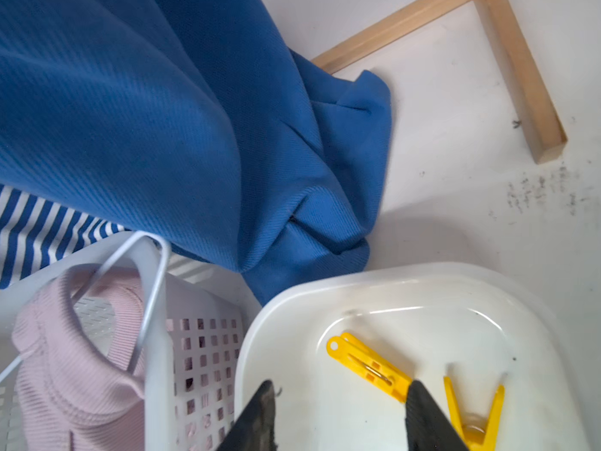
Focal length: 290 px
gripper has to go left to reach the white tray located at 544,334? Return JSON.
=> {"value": false}
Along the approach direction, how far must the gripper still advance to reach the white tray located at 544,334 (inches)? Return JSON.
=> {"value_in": 0.9}
